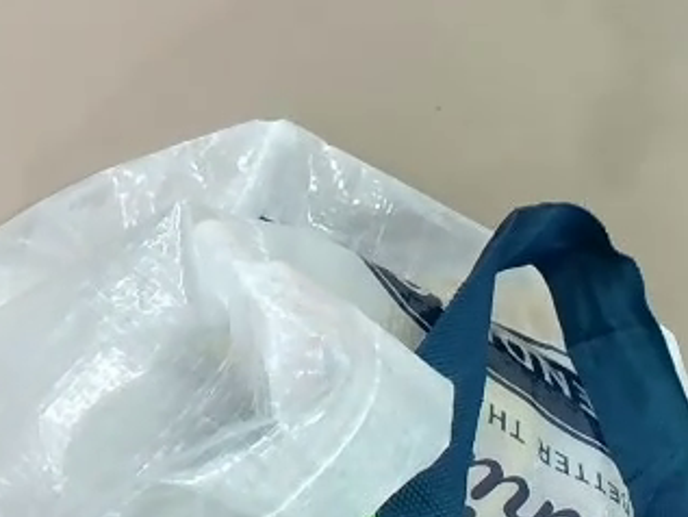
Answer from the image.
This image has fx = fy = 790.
**Question:** Please identify which of the spot at pixel [183, 129] and the spot at pixel [561, 40] is nearest the camera.
**Answer:** Looks like the spot at pixel [183, 129].

**Question:** Range to the spot at pixel [534, 142], in metres?
**Answer:** I'd say 0.356 m.

**Question:** how far away is the spot at pixel [561, 40] from the spot at pixel [413, 135]
In metres, please.
**Answer:** About 0.098 m, straight-line.

**Question:** Tell me by how much the spot at pixel [558, 59] is farther from the camera than the spot at pixel [285, 296]. In metres, please.
**Answer:** 0.201 m more distance.

**Question:** From the camera's point of view, is the spot at pixel [413, 135] more than 0.1 m away? Write 1 for yes and 0 for no.
**Answer:** 1

**Question:** How far back from the lens is the spot at pixel [513, 35], in metres?
**Answer:** 0.350 m or so.

**Question:** dist the spot at pixel [513, 35] to the spot at pixel [285, 296], in metres?
**Answer:** Roughly 0.238 m in a straight line.

**Question:** Estimate the distance that separates the spot at pixel [534, 142] and the spot at pixel [183, 129]. In metres, please.
**Answer:** About 0.163 m, straight-line.

